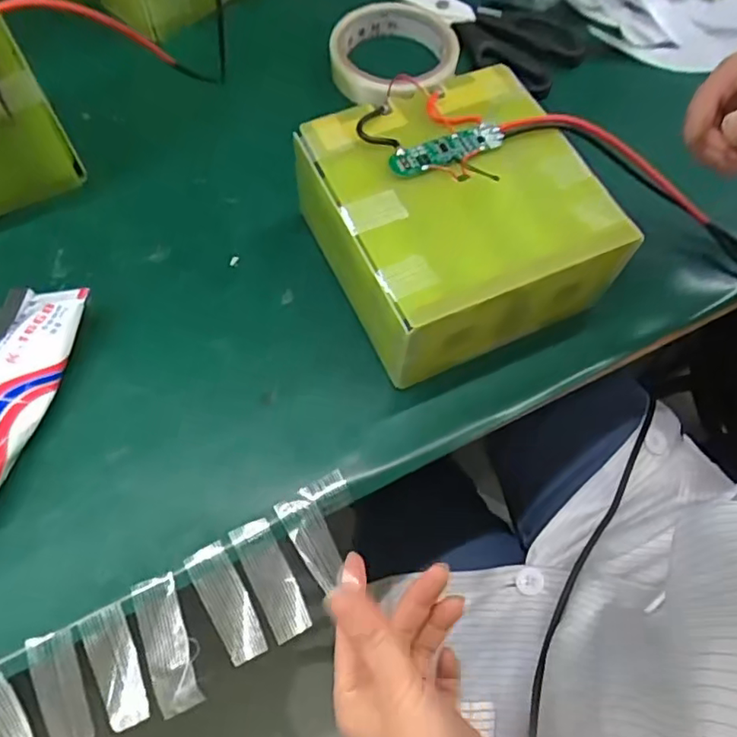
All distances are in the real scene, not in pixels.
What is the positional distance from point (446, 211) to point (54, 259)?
0.249m

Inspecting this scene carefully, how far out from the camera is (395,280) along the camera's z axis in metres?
0.288

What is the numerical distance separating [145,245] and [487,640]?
35.8 centimetres

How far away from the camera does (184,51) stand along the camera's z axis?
0.478 m

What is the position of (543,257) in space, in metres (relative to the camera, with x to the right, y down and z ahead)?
(0.089, -0.056, 0.297)

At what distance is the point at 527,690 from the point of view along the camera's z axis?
391 mm

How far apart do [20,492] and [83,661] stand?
0.302ft

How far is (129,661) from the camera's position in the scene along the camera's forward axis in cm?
27.7

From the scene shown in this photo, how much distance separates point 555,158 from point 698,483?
284mm

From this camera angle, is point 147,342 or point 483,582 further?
point 483,582

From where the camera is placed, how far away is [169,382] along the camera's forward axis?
345 mm

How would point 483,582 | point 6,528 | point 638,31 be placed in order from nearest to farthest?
point 6,528 < point 483,582 < point 638,31

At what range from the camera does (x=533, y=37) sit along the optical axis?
479 millimetres

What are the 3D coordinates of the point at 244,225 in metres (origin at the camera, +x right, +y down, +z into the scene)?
(-0.082, -0.095, 0.391)

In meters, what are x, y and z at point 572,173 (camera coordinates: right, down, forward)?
(0.113, -0.108, 0.326)

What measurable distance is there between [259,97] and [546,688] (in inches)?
23.06

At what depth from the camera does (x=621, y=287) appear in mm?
378

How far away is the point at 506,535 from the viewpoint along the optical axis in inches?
20.51

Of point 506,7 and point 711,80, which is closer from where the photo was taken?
point 711,80

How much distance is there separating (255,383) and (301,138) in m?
0.142

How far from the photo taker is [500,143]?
1.084 feet

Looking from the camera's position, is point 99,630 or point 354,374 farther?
point 354,374

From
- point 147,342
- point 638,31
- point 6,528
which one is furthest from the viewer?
point 638,31
